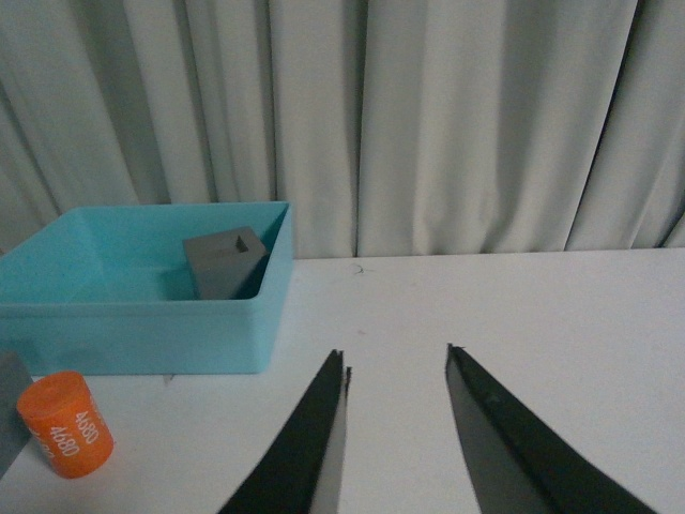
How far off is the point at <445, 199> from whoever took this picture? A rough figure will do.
61 centimeters
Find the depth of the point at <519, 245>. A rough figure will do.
65 centimeters
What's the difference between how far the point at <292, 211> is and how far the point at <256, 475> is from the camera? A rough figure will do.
54 centimeters
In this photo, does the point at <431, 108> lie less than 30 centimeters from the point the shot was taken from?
no
